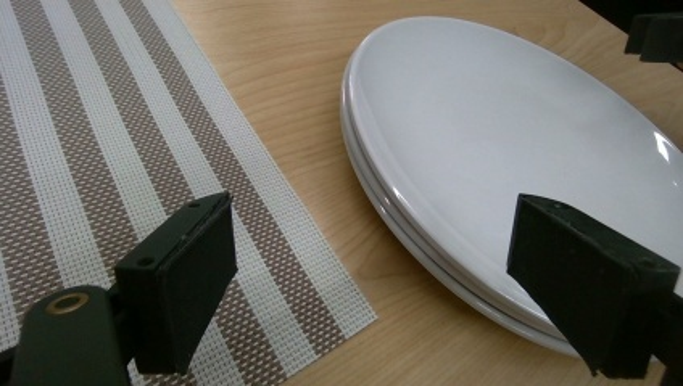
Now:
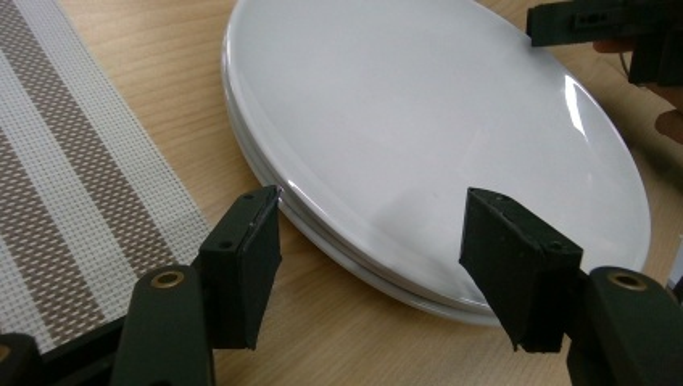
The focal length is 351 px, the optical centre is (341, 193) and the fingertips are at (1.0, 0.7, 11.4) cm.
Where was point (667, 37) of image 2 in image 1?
out of view
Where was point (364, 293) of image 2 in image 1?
[462, 315]
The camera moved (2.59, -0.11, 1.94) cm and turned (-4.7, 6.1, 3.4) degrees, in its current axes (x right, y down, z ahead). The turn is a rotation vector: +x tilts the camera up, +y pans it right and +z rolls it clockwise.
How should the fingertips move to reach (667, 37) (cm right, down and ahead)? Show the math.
Same point in image 1: out of view, so can't triangulate
Depth ≈ 19.3 cm
Right of the camera ≈ 18.1 cm
Down from the camera ≈ -8.6 cm
Offset = (right, down, depth) − fingertips = (18.1, -8.6, 19.3) − (1.0, 0.7, 11.4) = (17.1, -9.3, 7.9) cm
Is that point where the fingertips would close? no
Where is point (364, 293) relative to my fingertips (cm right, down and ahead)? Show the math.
Same point in image 1: (462, 315)
Lens distortion: small
Without the rotation = (462, 315) rotated by (4.7, -6.1, -3.4) degrees = (425, 275)
Disparity in x = 425 − 364 = 61 px
Pixels from centre = 425 − 341 = 84 px
Depth = (focal length × move right − pixels from centre × move ahead) / disparity = (351 × 2.59 − 84 × 1.94) / 61 = (909.09 − 162.96) / 61 = 746.13 / 61 = 12.2 cm
Right of the camera = (x − centre x) × depth / focal length = (364 − 341) × 12.2 / 351 = 0.8 cm
Down from the camera = (y − centre y) × depth / focal length = (293 − 193) × 12.2 / 351 = 3.5 cm
Offset = (right, down, depth) − fingertips = (0.8, 3.5, 12.2) − (1.0, 0.7, 11.4) = (-0.2, 2.8, 0.8) cm
Is that point where the fingertips would close? no
